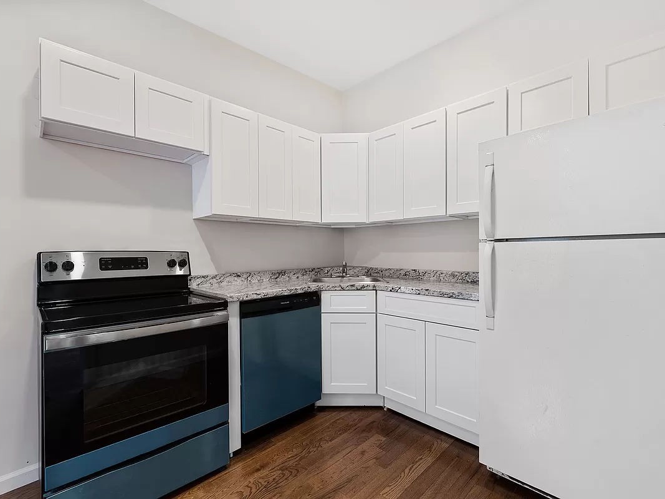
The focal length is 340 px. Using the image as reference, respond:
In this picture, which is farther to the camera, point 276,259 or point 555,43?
point 276,259

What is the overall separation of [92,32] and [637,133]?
2.81m

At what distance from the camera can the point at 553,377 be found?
149 cm

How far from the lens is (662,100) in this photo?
1227 mm

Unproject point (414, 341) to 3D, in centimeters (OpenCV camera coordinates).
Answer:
(55, 62, 228)

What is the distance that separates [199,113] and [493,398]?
91.4 inches

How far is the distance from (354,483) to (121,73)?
2.47 m

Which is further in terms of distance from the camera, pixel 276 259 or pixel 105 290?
pixel 276 259

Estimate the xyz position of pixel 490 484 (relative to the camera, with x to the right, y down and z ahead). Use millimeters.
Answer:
(802, 1196, 1723)

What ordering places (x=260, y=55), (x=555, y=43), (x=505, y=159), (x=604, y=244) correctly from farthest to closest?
(x=260, y=55) > (x=555, y=43) > (x=505, y=159) > (x=604, y=244)

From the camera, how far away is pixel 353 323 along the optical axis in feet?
8.21

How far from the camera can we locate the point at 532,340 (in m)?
1.55

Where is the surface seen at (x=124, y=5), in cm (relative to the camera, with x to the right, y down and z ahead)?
(-131, -153, 215)

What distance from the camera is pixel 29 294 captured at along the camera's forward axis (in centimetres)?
180

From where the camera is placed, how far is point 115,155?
2.10 metres

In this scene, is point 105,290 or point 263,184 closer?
point 105,290

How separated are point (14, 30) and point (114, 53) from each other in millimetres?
458

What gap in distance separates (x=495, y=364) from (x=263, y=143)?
205 cm

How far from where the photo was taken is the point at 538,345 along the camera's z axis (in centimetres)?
154

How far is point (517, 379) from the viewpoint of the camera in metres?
1.60

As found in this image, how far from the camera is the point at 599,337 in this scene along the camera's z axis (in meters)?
1.37

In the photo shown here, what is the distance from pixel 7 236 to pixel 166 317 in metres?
0.95

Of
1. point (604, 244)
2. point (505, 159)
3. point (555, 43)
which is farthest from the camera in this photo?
point (555, 43)
